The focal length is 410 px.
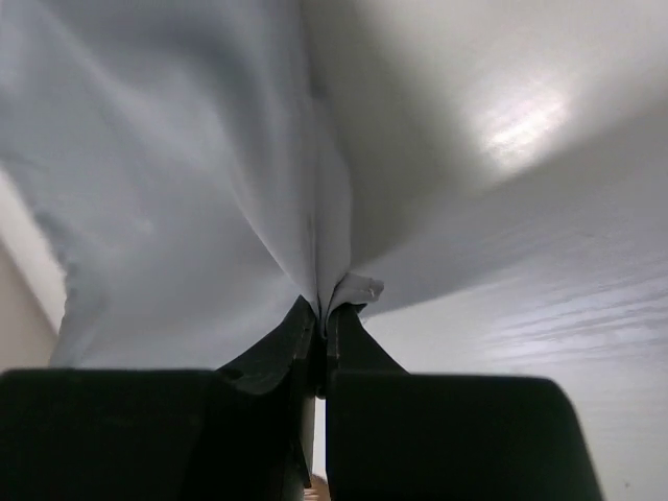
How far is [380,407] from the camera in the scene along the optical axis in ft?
0.10

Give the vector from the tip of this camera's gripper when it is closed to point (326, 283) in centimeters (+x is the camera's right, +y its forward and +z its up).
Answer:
(0.0, -0.1, 0.6)

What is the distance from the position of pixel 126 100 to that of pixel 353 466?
0.28 m

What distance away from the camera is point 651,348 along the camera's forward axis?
15.0 cm

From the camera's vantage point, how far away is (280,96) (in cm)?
18.3

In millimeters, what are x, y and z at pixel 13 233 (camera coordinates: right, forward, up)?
(-493, 603, 21)

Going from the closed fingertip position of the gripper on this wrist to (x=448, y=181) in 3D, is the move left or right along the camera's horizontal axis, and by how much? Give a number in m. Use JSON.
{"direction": "right", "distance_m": 0.050}

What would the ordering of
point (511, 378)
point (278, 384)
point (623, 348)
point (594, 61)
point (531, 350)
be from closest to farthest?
point (511, 378) < point (278, 384) < point (594, 61) < point (623, 348) < point (531, 350)

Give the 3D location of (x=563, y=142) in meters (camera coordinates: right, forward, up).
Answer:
(0.077, 0.142, 0.037)

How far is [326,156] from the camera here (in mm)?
194

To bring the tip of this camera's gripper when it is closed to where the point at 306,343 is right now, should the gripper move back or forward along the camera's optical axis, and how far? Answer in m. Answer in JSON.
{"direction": "back", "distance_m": 0.054}

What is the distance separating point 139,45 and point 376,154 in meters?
0.14

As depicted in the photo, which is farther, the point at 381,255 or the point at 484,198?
the point at 381,255

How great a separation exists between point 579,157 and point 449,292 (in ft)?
0.26

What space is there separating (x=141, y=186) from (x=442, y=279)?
0.22 metres

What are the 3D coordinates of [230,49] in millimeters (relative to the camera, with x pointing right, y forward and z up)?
(-52, 188, 91)

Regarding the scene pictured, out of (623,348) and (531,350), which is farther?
(531,350)

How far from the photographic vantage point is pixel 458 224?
17.5 centimetres

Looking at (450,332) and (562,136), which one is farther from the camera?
(450,332)

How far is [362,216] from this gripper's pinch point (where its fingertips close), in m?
0.07

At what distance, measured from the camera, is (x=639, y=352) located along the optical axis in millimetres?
153

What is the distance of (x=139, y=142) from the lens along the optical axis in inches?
10.33

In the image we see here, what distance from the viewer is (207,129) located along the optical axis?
212 mm

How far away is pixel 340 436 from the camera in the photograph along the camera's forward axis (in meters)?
0.03

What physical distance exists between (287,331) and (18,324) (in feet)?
2.39

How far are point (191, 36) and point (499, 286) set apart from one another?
0.605ft

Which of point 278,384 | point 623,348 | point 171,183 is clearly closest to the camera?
point 278,384
